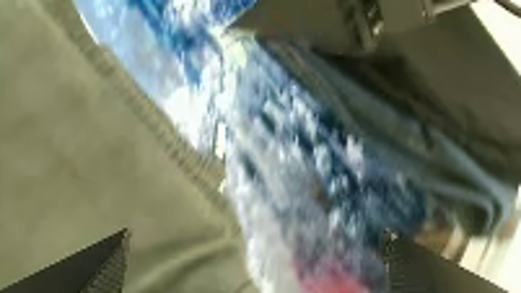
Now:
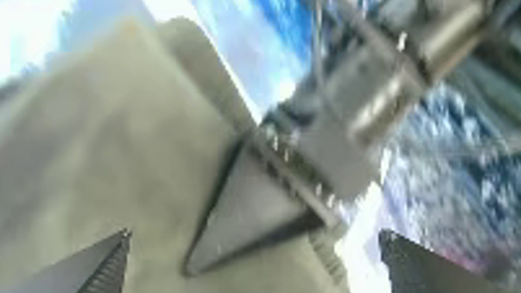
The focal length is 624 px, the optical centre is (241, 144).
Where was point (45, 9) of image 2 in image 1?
out of view
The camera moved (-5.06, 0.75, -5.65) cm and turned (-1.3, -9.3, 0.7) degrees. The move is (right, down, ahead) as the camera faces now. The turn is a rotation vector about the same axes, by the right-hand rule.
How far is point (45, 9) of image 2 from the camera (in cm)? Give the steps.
Match in image 1: out of view, so can't triangulate
Depth by eye ≈ 38.4 cm
